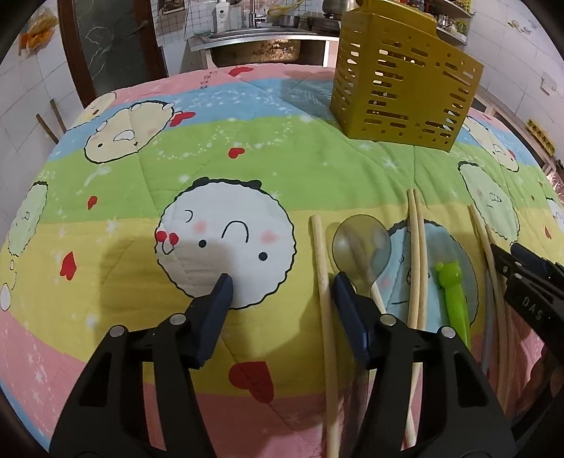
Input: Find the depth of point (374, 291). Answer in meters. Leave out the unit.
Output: 0.117
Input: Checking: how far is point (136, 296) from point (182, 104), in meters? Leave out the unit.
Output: 0.239
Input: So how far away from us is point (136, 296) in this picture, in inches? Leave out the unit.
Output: 4.2
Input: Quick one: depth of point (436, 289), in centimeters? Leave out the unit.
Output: 11.4
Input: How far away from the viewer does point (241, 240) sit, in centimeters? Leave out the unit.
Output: 13.3
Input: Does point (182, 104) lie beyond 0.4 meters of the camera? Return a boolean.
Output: false
